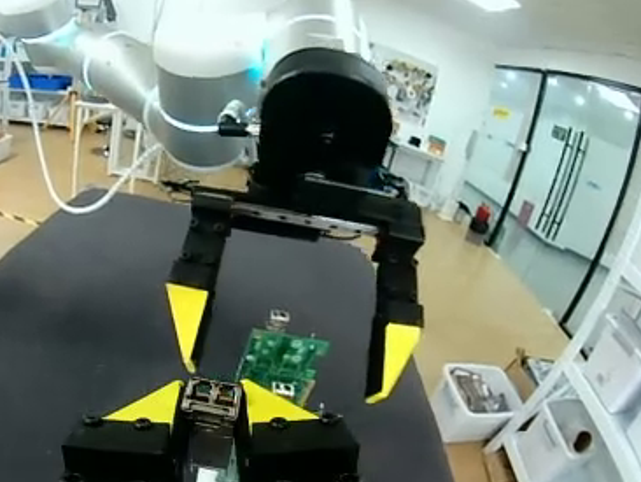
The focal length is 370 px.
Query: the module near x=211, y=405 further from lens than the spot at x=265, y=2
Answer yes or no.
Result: no
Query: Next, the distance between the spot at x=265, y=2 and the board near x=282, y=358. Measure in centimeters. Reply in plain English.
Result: Close to 441.1 centimeters.
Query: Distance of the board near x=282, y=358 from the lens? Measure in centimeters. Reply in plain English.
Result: The board near x=282, y=358 sits about 29.5 centimeters away.
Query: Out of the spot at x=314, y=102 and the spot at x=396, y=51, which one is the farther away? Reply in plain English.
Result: The spot at x=396, y=51 is more distant.
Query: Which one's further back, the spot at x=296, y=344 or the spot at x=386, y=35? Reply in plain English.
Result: The farther one is the spot at x=386, y=35.
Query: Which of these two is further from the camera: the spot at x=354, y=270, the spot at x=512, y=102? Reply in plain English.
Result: The spot at x=512, y=102 is further away.
